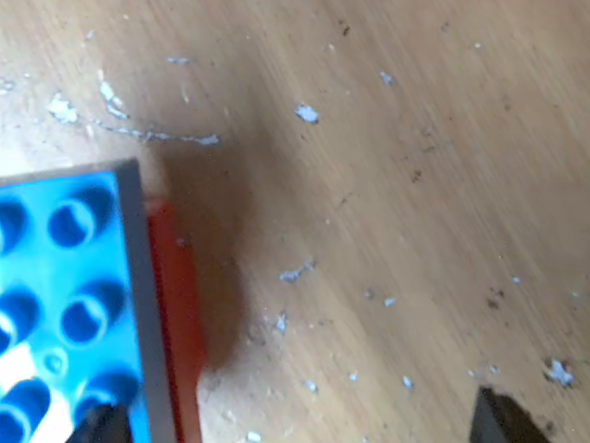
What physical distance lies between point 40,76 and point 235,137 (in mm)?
58

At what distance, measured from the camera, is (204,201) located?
0.17 metres

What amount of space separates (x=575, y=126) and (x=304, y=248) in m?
0.09

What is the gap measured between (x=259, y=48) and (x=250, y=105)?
0.01 m

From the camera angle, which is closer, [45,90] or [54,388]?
[54,388]

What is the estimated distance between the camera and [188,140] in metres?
0.16

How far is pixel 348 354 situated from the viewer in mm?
178

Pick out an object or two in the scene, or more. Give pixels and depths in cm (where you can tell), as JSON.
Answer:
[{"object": "red-orange brick", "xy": [180, 307]}, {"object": "light blue brick", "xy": [47, 307], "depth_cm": 11.6}]

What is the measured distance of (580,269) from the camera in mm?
176

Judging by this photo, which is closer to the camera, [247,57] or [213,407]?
[247,57]

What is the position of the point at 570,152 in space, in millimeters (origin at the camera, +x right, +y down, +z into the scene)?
(79, -20, 169)

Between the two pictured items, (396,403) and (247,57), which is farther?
(396,403)

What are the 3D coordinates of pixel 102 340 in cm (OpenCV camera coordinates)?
(-3.7, 2.0, 11.5)

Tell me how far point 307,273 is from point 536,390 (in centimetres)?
7.4

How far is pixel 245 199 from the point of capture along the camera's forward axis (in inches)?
6.61

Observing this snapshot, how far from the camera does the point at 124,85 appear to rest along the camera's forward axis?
16.0 centimetres

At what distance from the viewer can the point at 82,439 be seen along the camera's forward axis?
92mm

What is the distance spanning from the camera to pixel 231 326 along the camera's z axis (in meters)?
0.17
